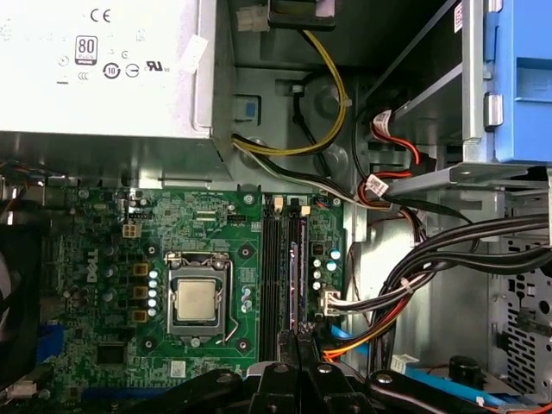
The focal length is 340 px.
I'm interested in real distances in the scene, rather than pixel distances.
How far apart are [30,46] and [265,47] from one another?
160 millimetres

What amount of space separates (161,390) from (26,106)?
0.743 feet

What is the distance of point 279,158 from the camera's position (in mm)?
288

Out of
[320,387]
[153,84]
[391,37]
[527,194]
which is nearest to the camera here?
[320,387]

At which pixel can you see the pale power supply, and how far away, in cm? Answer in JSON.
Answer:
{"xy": [103, 69], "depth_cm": 13.7}

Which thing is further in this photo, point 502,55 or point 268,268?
point 268,268

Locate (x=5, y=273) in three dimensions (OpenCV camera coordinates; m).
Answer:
(-0.162, 0.038, 0.202)

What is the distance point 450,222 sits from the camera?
9.43 inches

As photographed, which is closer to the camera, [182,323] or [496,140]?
[496,140]

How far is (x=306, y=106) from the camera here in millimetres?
296

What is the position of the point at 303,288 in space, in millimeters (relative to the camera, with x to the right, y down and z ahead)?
(21, 61, 270)

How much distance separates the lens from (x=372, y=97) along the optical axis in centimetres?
27.6

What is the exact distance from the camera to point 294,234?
0.903ft

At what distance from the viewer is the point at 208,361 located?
0.273 metres

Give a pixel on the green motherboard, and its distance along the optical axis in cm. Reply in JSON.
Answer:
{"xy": [113, 249], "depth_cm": 26.8}

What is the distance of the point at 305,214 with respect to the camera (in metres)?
0.262

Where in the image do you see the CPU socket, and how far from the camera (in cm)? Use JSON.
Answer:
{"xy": [197, 297], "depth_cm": 26.9}

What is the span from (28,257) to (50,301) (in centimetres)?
7.0

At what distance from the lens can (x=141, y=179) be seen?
0.913ft

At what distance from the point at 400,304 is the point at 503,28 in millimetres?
168
